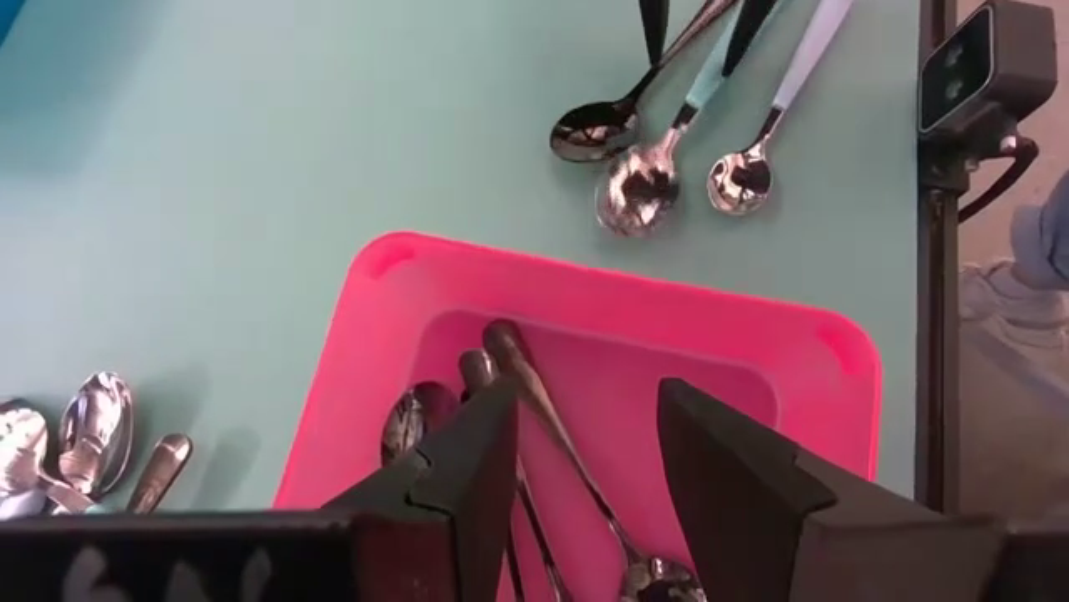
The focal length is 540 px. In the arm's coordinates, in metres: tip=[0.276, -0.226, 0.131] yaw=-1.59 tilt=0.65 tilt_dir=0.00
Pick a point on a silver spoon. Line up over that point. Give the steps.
Silver spoon: at (595, 131)
Going straight down, the gripper lands at: (568, 440)
Error right in the picture ~ 0.016 m
Error up in the picture ~ 0.151 m
Picture right, in the arm's axes = (cos(yaw), sin(yaw)) = (cos(-1.59), sin(-1.59)) = (-0.019, -1.000)
Picture up, in the arm's axes = (-sin(yaw), cos(yaw)) = (1.000, -0.019)
Move = error right * picture right + error up * picture up = 0.016 * (-0.019, -1.000) + 0.151 * (1.000, -0.019) = (0.151, -0.019) m
New position = tip + move = (0.276, -0.226) + (0.151, -0.019) = (0.427, -0.245) m
Length of the move = sqrt(0.151**2 + (-0.019)**2) = 0.152 m
Lined up already (within 0.02 m)? 0.152 >= 0.02, so no
